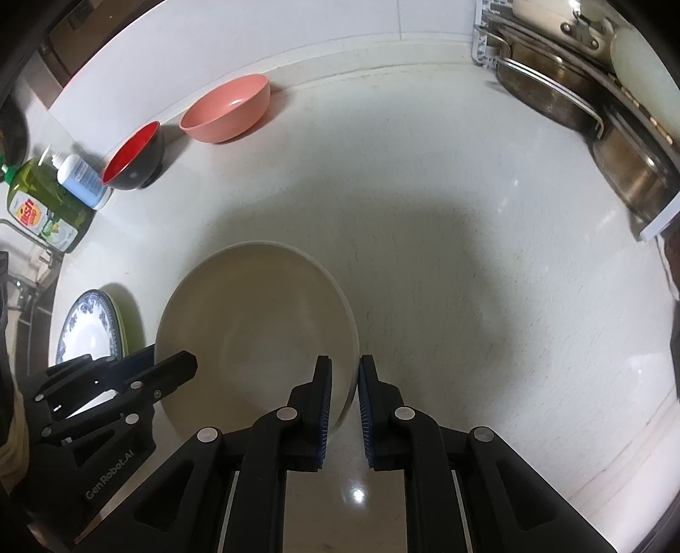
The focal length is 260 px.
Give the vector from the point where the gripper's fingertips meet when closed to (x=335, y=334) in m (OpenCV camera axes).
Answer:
(-0.005, -0.013, 0.015)

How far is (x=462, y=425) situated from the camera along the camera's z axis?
0.138m

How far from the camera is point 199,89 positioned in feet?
0.865

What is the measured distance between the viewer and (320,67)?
0.282m

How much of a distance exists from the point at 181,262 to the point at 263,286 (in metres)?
0.124

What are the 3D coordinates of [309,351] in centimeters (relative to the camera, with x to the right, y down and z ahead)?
(-2.0, 3.6, 15.6)

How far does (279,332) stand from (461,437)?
12.5cm

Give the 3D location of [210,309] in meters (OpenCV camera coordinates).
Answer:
(-0.087, 0.011, 0.155)

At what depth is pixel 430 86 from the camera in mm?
260

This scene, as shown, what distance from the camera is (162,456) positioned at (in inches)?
6.07

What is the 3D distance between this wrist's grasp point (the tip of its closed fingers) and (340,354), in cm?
1.2

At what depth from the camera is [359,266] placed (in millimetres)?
185

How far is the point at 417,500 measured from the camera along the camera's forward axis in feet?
0.142

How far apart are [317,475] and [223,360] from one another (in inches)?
3.90

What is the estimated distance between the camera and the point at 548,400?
0.130 metres

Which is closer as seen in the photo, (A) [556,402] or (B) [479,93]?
(A) [556,402]

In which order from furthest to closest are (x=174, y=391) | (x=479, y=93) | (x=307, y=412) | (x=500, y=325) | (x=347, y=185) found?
(x=479, y=93), (x=347, y=185), (x=500, y=325), (x=174, y=391), (x=307, y=412)

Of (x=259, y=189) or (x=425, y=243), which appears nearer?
(x=425, y=243)

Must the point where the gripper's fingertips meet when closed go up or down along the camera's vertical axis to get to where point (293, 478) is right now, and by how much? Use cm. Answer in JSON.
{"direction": "down", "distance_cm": 8.9}

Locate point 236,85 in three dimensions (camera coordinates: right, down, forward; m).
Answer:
(-0.149, -0.290, 0.260)

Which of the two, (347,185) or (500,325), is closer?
(500,325)

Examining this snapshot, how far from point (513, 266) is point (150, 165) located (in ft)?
1.391

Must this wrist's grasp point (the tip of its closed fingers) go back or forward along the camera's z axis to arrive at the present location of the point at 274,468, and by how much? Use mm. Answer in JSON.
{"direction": "back", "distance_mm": 77}

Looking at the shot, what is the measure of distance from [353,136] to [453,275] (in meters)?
0.175

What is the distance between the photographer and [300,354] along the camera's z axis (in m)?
0.158

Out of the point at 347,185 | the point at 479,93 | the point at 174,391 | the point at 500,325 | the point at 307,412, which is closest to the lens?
the point at 307,412

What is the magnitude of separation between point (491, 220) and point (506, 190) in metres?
0.044
